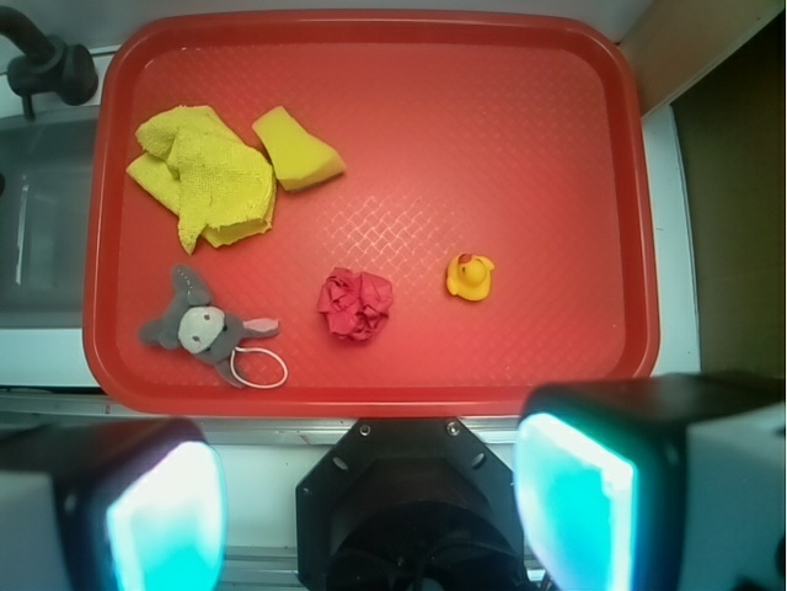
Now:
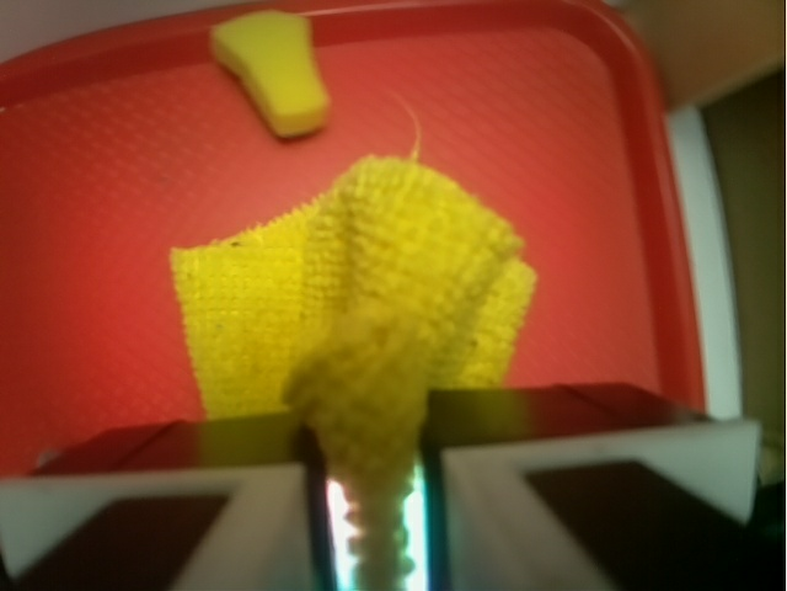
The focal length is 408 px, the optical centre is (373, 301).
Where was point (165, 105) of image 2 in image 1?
[297, 65]
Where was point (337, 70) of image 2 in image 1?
[412, 59]
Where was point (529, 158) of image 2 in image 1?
[535, 130]
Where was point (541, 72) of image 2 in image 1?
[551, 76]
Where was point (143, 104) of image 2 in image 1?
[283, 62]
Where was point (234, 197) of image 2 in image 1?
[333, 128]
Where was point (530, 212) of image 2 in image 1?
[532, 166]
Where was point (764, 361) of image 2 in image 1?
[713, 308]
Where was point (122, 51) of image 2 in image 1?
[277, 26]
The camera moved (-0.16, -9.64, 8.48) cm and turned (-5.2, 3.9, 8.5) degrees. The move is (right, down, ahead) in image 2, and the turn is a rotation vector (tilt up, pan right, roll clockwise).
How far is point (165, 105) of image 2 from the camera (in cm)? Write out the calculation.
Same point in image 1: (297, 65)
Lens distortion: too large to triangulate
Depth ≈ 19.5 cm
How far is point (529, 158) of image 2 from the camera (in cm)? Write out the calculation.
Same point in image 1: (535, 130)
Lens distortion: small
Corrected for the turn = (535, 130) rotated by (5.2, -3.9, -8.5) degrees = (480, 68)
Parallax in y = 68 - 158 = -90 px
Pixels from centre = 68 - 301 = -233 px
Depth = (focal length · move down - pixels from centre · move ahead) / parallax = (408 · (-9.64) - (-233) · 8.48) / (-90) = (-3933.12 - (-1975.84)) / (-90) = -1957.28 / (-90) = 21.7 cm
